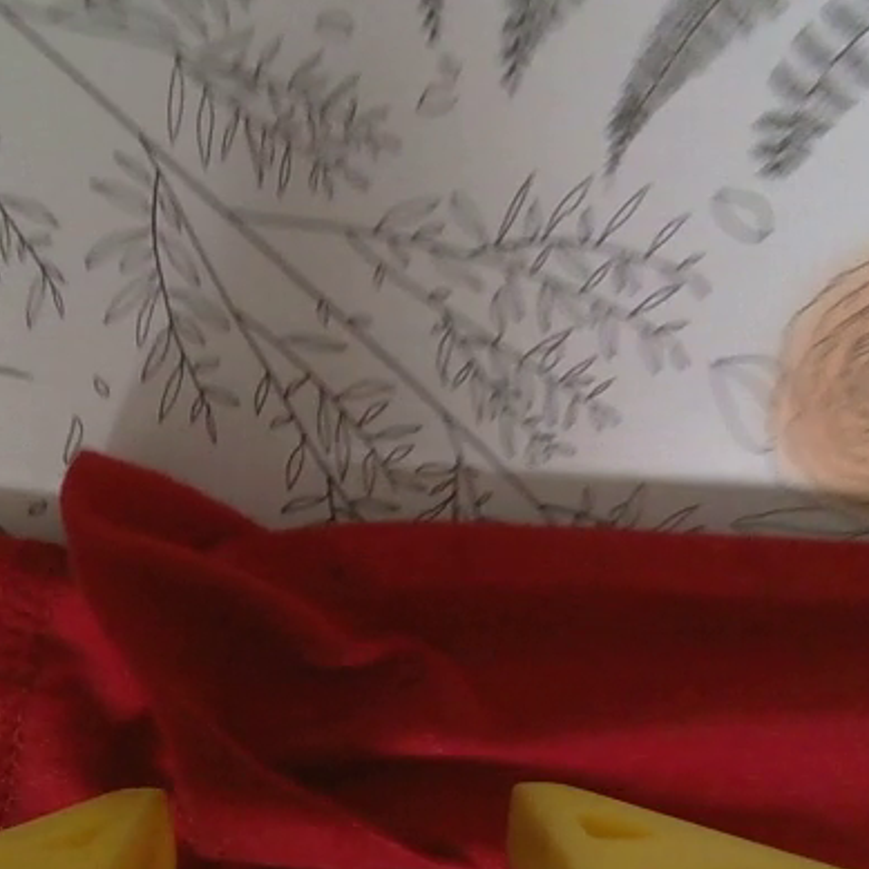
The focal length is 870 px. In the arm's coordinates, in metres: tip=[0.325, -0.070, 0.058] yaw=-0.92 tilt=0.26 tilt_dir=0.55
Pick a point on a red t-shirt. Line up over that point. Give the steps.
Red t-shirt: at (340, 695)
Going straight down, the gripper lands at: (332, 702)
Gap right in the image: about 0.001 m
Gap up in the image: about 0.001 m
Image right, in the arm's axes = (cos(yaw), sin(yaw)) = (cos(-0.92), sin(-0.92)) = (0.606, -0.796)
Image up, in the arm's axes = (-sin(yaw), cos(yaw)) = (0.796, 0.606)
Move = gap right * image right + gap up * image up = 0.001 * (0.606, -0.796) + 0.001 * (0.796, 0.606) = (0.001, 0.000) m
Target = tip + move = (0.325, -0.070) + (0.001, 0.000) = (0.326, -0.070) m
Length of the move = sqrt(0.001^2 + 0.000^2) = 0.001 m
Lined up already (within 0.02 m)? 0.001 < 0.02, so yes
